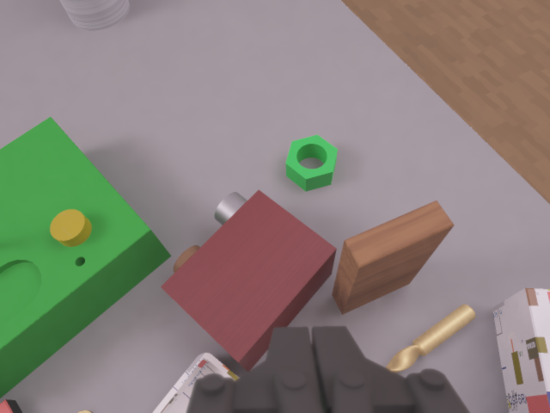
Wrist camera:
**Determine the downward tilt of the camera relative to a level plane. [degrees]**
62

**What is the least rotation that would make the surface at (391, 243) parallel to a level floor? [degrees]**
0

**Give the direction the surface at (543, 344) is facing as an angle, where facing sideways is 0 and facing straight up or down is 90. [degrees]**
89

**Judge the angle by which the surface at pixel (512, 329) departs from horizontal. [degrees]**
90

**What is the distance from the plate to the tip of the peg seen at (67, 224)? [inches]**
0.4

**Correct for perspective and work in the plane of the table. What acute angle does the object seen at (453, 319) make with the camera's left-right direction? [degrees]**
33

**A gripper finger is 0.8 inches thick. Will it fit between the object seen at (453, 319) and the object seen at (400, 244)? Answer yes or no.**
Yes

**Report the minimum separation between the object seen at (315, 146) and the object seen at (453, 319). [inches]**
5.2

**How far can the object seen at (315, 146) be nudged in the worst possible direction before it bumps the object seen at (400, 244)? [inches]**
3.3

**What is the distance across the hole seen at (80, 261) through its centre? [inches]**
0.3

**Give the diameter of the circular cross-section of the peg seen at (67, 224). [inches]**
0.9

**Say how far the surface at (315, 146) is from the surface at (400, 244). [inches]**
6.1

